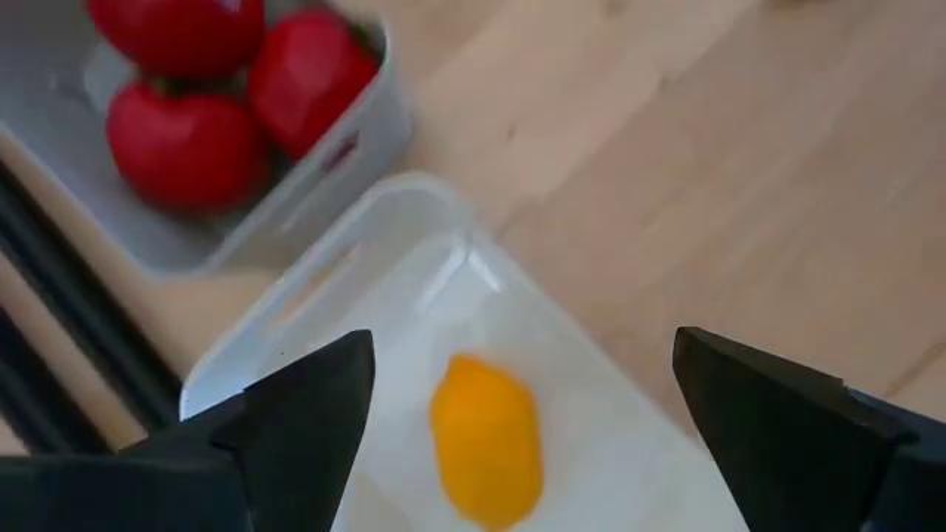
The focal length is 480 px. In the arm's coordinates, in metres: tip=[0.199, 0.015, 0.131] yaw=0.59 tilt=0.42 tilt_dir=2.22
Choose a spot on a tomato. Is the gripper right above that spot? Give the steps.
Tomato: at (188, 39)
Going straight down, the gripper lands at: (504, 326)
Gap right in the picture ≈ -0.130 m
Gap up in the picture ≈ 0.118 m
Picture right, in the arm's axes = (cos(yaw), sin(yaw)) = (cos(0.59), sin(0.59)) = (0.831, 0.556)
Picture up, in the arm's axes = (-sin(yaw), cos(yaw)) = (-0.556, 0.831)
Move = gap right * picture right + gap up * picture up = -0.130 * (0.831, 0.556) + 0.118 * (-0.556, 0.831) = (-0.174, 0.026) m
New position = tip + move = (0.199, 0.015) + (-0.174, 0.026) = (0.025, 0.041) m
Length of the move = sqrt((-0.174)^2 + 0.026^2) = 0.176 m
Lined up (within 0.02 m)? 0.176 >= 0.02, so no
